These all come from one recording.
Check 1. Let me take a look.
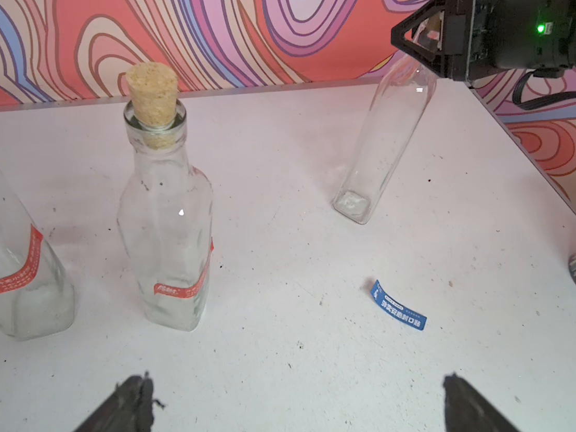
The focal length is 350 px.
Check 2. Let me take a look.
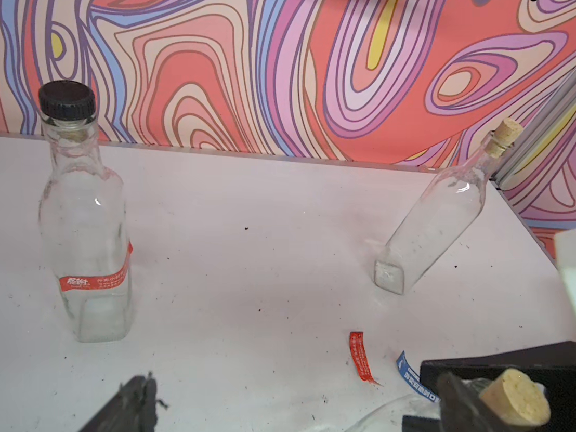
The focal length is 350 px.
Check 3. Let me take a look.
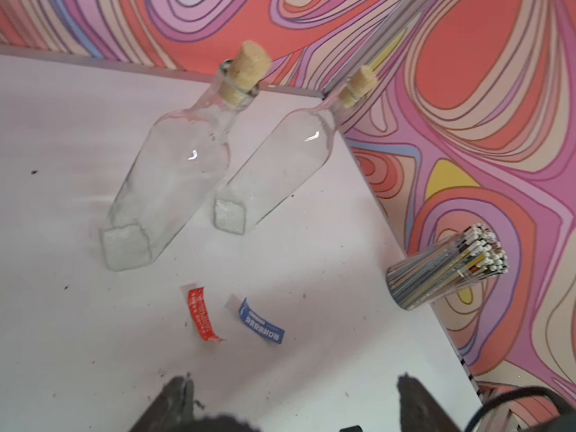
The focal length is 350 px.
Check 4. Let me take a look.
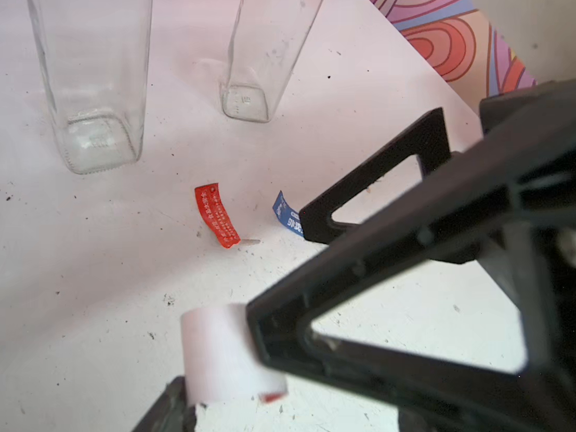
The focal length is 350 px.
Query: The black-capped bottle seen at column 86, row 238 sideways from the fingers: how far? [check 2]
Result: It's 15 cm left.
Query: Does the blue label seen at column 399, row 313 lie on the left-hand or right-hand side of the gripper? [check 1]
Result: Pretty sure it's right.
